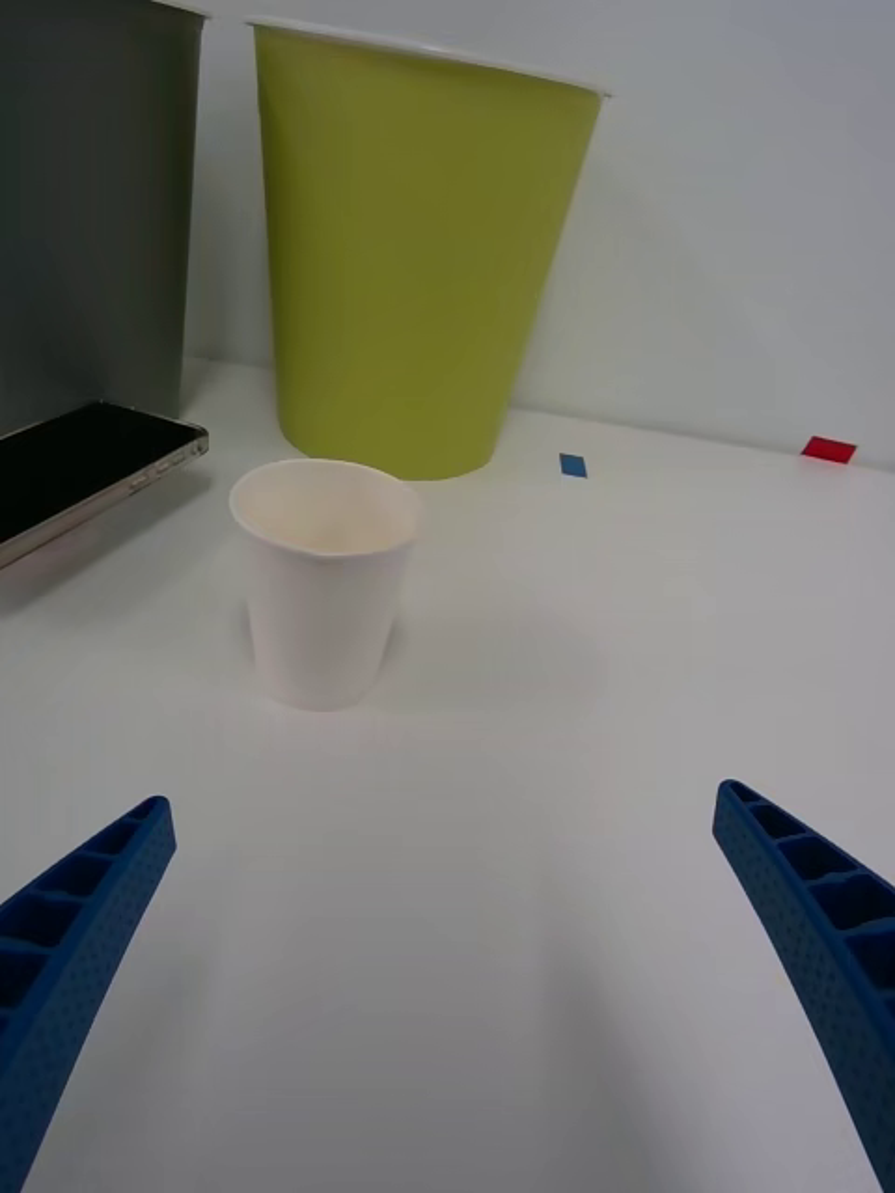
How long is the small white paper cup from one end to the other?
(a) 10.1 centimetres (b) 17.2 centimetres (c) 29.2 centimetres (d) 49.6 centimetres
(a) 10.1 centimetres
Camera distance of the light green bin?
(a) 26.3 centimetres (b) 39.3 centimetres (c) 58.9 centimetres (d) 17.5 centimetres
(b) 39.3 centimetres
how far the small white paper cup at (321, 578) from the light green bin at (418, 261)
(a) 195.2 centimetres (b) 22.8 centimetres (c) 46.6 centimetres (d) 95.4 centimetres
(b) 22.8 centimetres
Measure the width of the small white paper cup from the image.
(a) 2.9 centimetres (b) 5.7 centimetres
(b) 5.7 centimetres
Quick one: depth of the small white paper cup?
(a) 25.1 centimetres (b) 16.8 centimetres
(a) 25.1 centimetres
